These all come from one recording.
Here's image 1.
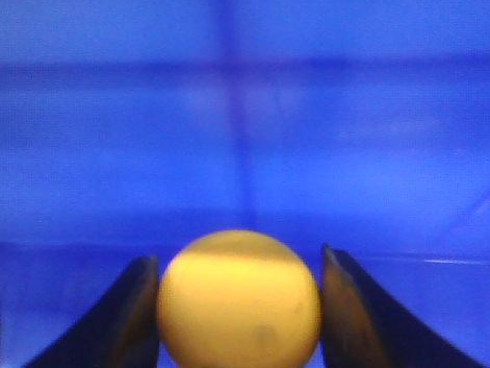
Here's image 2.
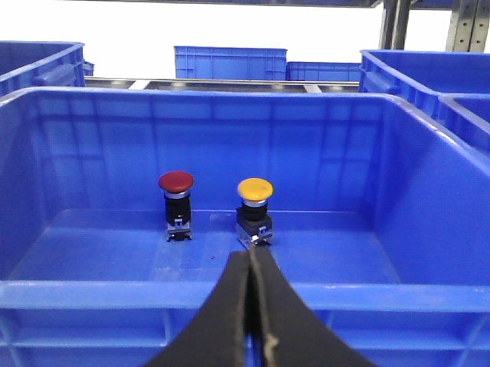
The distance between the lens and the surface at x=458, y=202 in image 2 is 29.3 cm.
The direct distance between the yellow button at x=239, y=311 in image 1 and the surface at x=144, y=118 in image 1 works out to 4.1 cm.
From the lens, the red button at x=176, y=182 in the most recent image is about 40.5 cm away.
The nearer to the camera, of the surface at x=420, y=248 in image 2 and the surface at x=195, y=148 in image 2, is the surface at x=420, y=248 in image 2.
